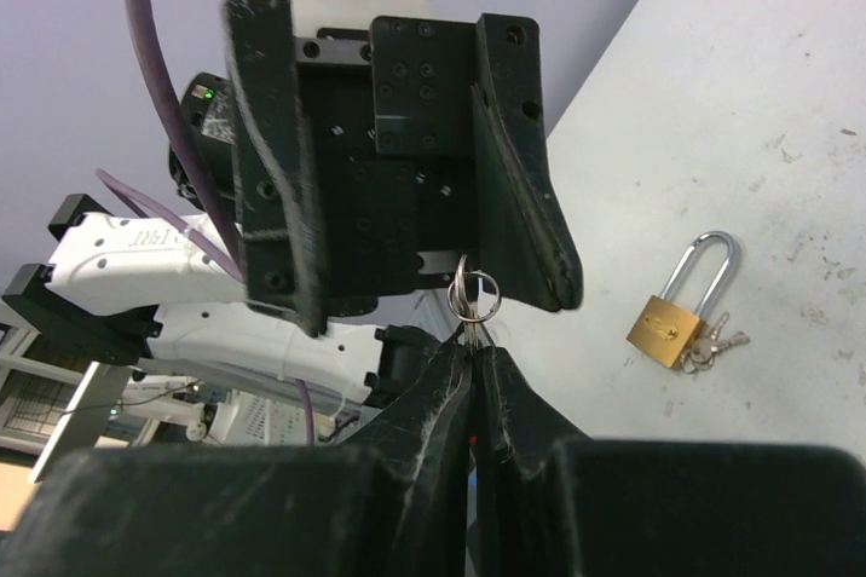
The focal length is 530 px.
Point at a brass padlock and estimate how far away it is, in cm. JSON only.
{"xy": [667, 329], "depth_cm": 42.0}
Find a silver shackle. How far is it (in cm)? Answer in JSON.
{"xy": [712, 236], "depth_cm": 43.3}
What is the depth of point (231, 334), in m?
0.455
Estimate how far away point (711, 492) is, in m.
0.032
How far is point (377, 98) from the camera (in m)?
0.184
